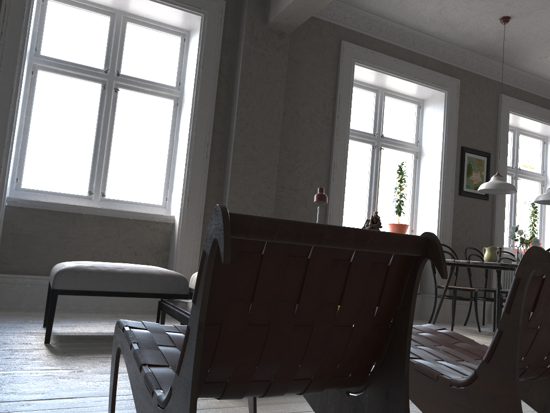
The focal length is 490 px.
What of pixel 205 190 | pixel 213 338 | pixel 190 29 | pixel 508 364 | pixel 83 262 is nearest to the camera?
pixel 213 338

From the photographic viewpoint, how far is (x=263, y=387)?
1.08m

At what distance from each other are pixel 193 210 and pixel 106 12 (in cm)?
202

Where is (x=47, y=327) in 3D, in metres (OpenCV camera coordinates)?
(-1.32, 0.71, 2.89)

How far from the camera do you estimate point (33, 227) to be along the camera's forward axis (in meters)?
4.07

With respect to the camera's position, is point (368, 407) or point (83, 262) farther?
point (83, 262)

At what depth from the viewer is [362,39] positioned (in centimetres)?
536

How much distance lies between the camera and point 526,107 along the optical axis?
6.49 meters

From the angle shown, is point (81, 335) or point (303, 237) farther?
point (81, 335)

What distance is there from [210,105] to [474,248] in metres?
3.55

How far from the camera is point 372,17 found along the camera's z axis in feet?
17.3

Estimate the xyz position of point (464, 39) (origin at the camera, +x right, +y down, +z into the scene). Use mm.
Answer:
(2207, -1949, 5575)

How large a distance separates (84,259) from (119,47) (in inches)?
78.1

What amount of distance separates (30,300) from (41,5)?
2.54 metres

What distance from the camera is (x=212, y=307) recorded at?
93 centimetres

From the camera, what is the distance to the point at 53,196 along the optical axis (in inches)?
169

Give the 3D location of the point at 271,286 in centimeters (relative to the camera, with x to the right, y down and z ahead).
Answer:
(-1, 16, 97)

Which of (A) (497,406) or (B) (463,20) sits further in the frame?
(B) (463,20)

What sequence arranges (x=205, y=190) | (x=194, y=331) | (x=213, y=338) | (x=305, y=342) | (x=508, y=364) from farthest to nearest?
(x=205, y=190) > (x=508, y=364) > (x=305, y=342) > (x=213, y=338) > (x=194, y=331)

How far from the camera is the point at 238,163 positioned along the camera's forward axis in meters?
4.43

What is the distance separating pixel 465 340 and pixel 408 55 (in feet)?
14.6

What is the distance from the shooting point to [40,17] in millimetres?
4332

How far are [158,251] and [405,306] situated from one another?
12.0 feet
